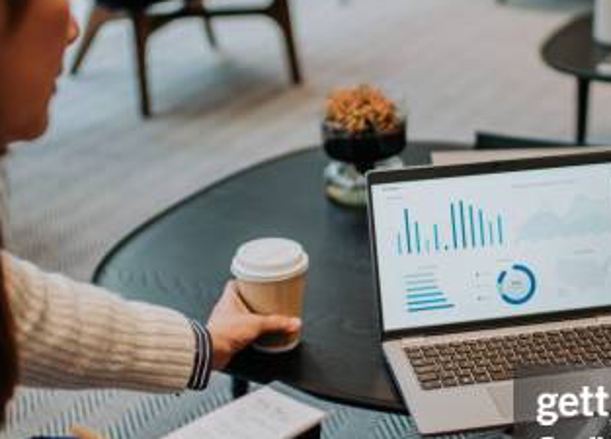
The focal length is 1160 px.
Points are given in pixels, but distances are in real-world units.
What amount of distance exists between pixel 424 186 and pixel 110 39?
2913 millimetres

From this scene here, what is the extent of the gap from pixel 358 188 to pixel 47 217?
3.99ft

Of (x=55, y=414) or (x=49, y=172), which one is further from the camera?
(x=49, y=172)

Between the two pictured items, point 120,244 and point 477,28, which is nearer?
point 120,244

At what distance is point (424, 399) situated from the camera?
132cm

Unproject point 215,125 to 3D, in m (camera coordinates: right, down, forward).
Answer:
(-0.25, -0.27, 3.36)

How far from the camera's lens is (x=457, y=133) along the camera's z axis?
320 centimetres

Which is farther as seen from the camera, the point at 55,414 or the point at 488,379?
the point at 55,414

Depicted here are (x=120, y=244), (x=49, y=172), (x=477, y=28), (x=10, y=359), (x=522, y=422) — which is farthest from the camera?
(x=477, y=28)

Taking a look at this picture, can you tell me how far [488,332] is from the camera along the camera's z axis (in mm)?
1414

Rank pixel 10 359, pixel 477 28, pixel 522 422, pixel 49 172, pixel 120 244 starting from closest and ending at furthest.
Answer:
pixel 10 359 < pixel 522 422 < pixel 120 244 < pixel 49 172 < pixel 477 28

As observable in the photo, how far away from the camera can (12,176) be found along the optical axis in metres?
3.09

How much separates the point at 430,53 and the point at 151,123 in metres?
1.03

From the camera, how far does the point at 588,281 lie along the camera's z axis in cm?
144

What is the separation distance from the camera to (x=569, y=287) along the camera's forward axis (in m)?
1.44

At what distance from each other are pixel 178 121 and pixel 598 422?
2248 millimetres

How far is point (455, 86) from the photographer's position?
11.7 feet

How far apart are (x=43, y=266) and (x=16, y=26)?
1.69m

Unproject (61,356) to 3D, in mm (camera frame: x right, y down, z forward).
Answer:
(-268, 151, 1299)

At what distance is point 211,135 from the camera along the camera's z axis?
3289mm

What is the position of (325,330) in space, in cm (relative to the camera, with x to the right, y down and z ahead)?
(3, 14, 149)

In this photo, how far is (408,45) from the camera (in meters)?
3.99

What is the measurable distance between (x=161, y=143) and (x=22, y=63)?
2.30m
